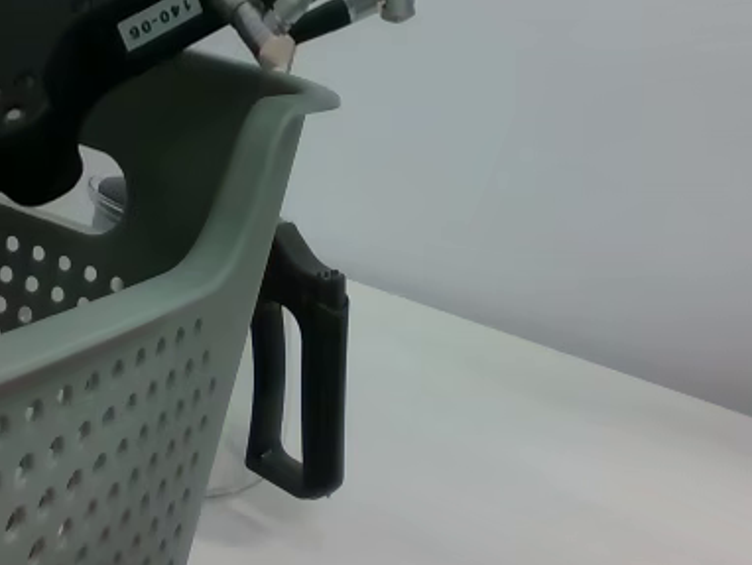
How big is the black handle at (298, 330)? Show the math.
Actual size ~ 10.5 cm
Endpoints: (294, 494), (301, 237)
Apparent size = sqrt((301 - 294)**2 + (494 - 237)**2) = 257 px
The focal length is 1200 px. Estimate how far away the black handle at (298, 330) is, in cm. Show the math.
Depth = focal length * actual size / apparent size = 1200 * 10.5 / 257 = 49.0 cm
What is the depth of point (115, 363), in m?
0.23
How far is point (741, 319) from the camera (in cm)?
82.9
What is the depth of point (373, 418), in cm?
64.7
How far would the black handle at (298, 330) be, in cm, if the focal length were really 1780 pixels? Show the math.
Depth = focal length * actual size / apparent size = 1780 * 10.5 / 257 = 72.7 cm
